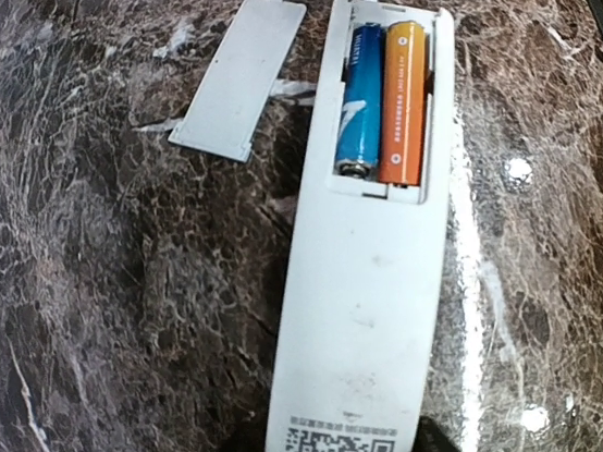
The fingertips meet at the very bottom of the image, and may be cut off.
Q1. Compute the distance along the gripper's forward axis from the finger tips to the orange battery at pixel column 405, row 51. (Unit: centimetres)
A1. 3.6

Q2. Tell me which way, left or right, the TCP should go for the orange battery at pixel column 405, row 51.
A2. right

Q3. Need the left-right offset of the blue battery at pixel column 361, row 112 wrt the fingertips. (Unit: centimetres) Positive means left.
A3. -0.6

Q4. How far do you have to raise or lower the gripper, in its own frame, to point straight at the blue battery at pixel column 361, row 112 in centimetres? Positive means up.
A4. 8.0

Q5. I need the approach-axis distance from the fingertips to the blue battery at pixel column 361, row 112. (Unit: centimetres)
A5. 3.0

